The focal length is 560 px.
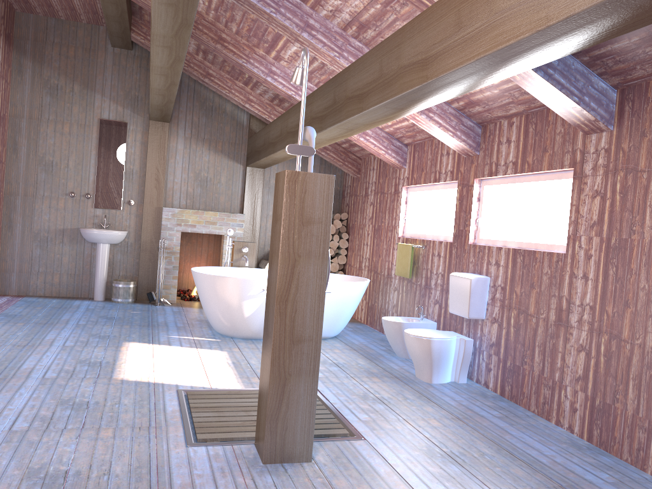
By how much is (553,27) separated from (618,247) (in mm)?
1890

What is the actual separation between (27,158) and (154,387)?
189 inches

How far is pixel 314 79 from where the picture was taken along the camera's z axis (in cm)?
594

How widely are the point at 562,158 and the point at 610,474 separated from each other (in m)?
2.05

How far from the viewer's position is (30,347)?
15.6 ft

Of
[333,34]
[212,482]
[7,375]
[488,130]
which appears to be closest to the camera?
[212,482]

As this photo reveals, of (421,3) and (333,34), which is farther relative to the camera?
(333,34)

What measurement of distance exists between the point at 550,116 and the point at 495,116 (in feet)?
2.05

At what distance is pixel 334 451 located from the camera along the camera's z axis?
3.07 metres

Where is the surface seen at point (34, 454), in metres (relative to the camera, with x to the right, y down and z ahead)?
(-1.41, 1.02, 2.74)

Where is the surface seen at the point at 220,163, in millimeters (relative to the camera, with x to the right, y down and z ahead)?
(-1504, -1150, 8062)

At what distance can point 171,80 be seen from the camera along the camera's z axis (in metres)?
5.28

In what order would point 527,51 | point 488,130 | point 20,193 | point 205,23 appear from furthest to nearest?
point 20,193
point 205,23
point 488,130
point 527,51

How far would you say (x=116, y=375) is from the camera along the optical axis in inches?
163

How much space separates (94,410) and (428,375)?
256 centimetres

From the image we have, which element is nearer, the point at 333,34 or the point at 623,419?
the point at 623,419

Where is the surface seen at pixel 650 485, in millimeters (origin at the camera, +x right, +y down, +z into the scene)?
(1700, 1263, 2959)

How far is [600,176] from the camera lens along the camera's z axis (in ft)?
11.8

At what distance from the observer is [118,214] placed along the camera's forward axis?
7691mm

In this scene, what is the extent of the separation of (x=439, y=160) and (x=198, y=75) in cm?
343

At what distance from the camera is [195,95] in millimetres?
7908

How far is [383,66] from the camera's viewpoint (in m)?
3.42

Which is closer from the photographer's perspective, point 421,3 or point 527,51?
point 527,51
